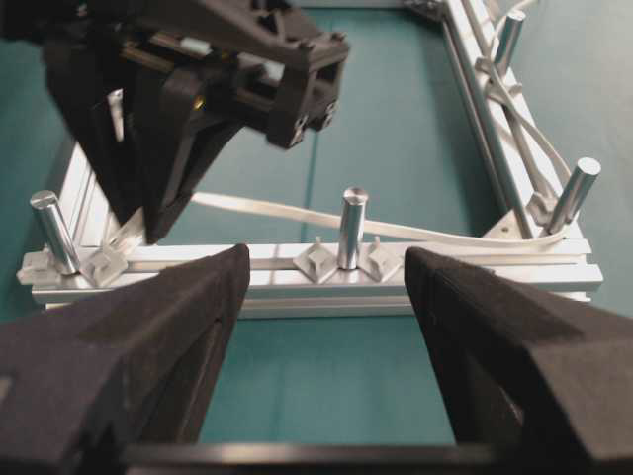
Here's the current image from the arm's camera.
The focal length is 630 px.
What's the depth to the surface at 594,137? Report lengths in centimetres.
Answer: 47.1 centimetres
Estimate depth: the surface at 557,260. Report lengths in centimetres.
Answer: 35.4 centimetres
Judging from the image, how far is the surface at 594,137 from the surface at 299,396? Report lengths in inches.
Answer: 12.1 inches
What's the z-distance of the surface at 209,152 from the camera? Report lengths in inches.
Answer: 10.7 inches
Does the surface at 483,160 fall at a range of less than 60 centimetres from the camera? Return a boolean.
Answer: True
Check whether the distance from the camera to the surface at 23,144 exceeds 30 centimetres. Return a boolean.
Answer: True
